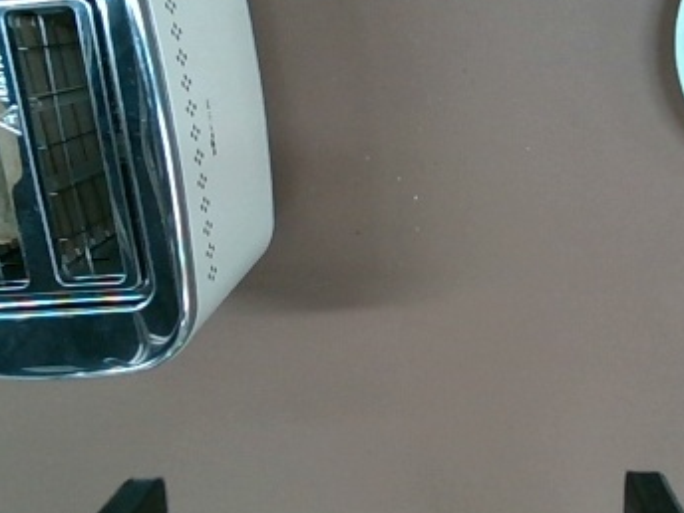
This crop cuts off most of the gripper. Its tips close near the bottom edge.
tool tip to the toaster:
29.0 cm
